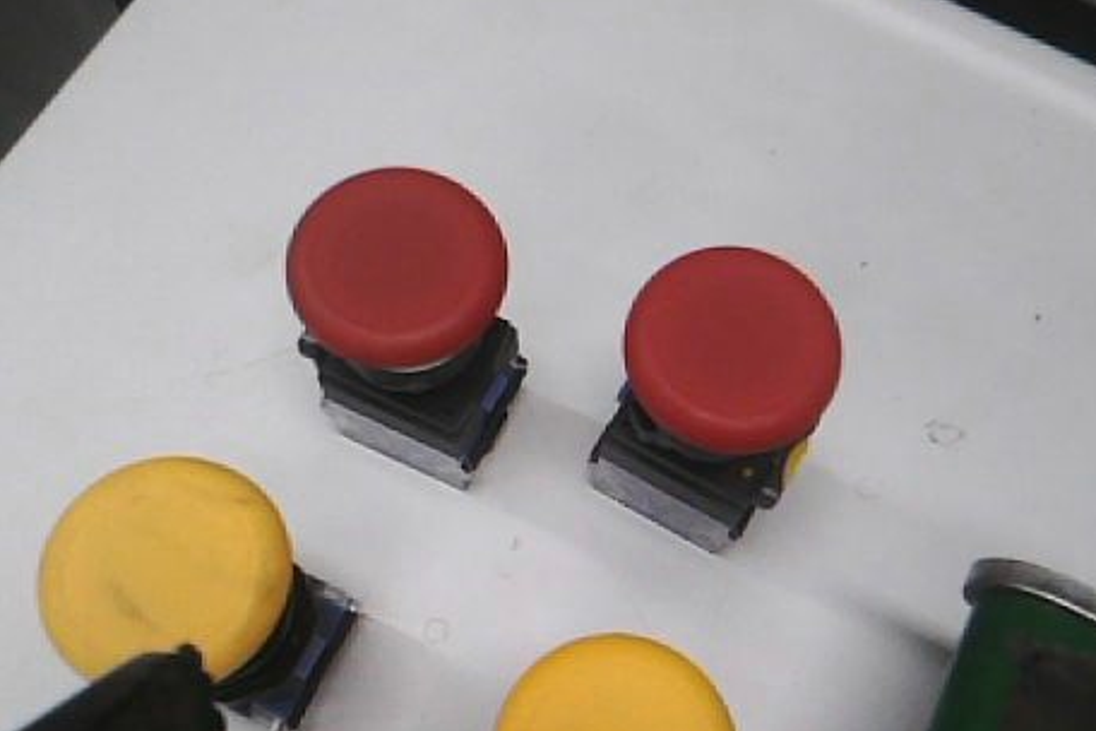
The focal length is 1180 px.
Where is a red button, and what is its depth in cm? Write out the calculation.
Pixel: (397, 253)
Endpoints: (287, 269), (505, 269)
Apparent size = 505 − 287 = 218 px
True size ≈ 3.7 cm
Distance from the camera = focal length × true size ÷ apparent size = 1180 × 3.7 ÷ 218 = 20.0 cm
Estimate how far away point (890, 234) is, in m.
0.30
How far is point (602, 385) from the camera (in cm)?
27.8
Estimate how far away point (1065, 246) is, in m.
0.30
